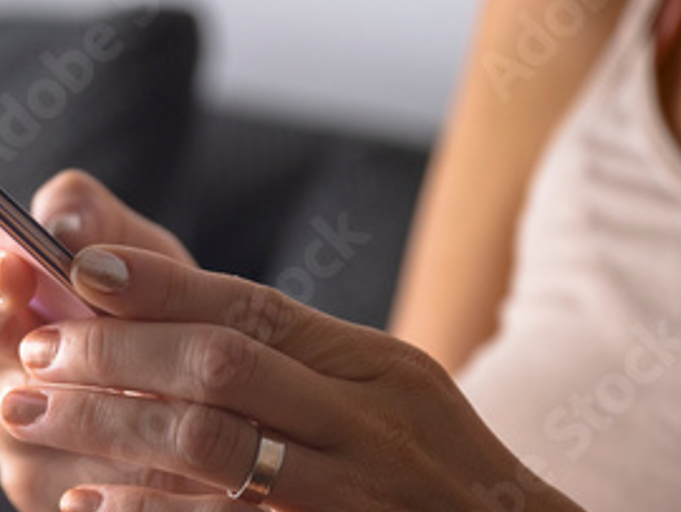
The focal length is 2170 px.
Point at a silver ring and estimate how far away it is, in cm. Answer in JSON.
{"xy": [261, 470], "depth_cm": 52.8}
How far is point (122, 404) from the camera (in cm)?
53.3
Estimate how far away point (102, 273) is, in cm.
52.4
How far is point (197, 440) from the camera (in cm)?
52.5
